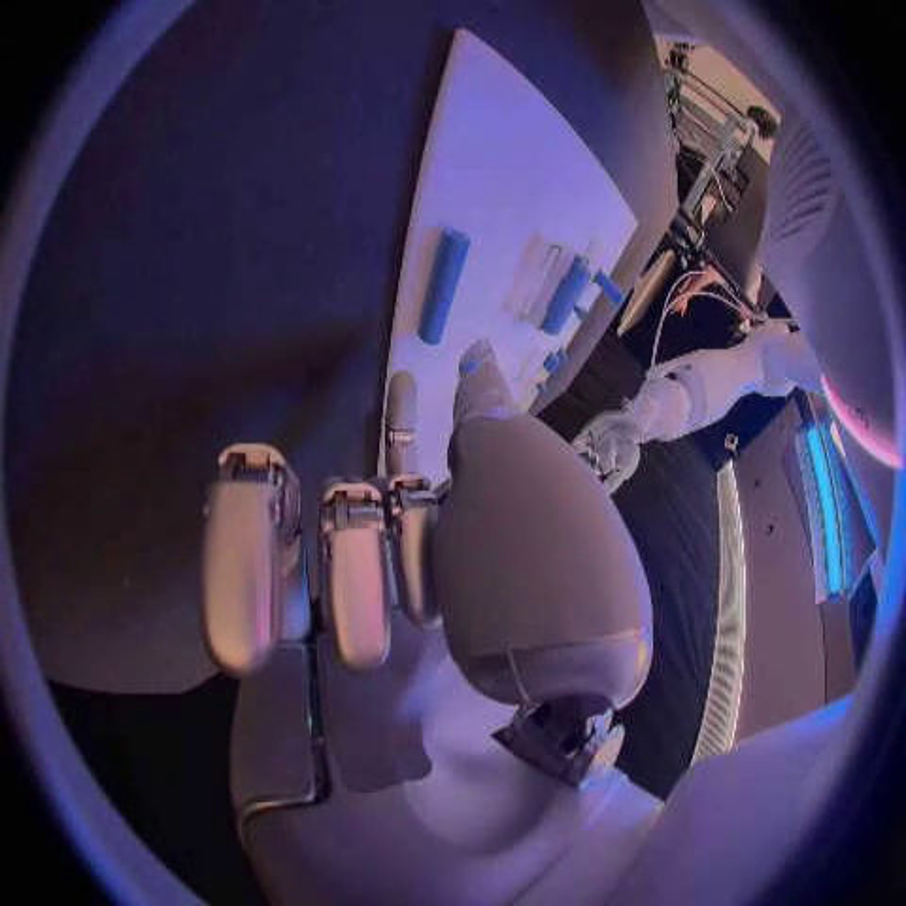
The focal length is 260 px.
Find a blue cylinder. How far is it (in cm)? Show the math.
Location: (452, 253)
Edge pixels: (424, 342), (458, 230)
Size in the image = √((458 − 424)² + (342 − 230)²) = 117 px
Physical size ≈ 5.1 cm
Distance from the camera = focal length × physical size / size in the image = 260 × 5.1 / 117 = 11.3 cm
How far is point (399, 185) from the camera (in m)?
0.082
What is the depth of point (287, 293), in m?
0.082
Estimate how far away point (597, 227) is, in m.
0.197
